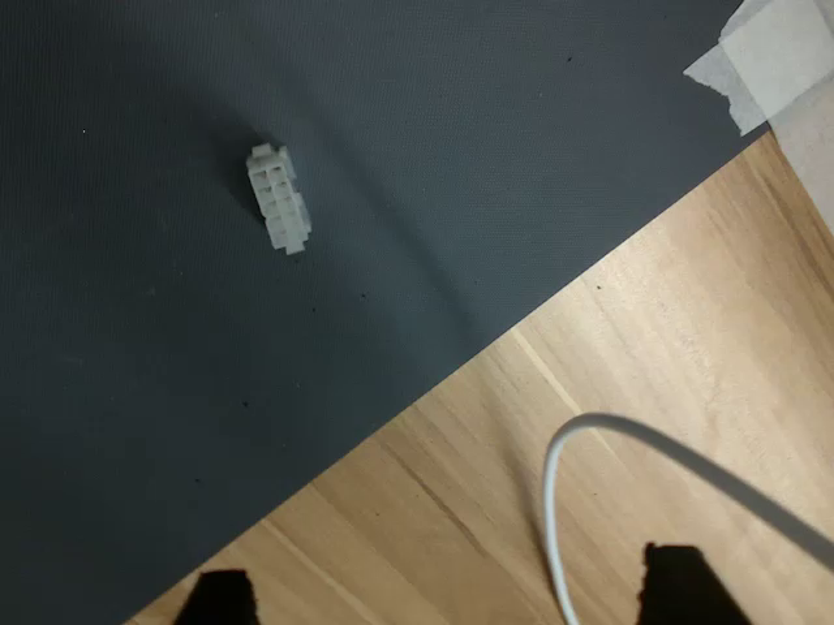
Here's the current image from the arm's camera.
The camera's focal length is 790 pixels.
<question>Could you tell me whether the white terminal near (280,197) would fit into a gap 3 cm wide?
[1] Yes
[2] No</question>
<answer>[1]</answer>
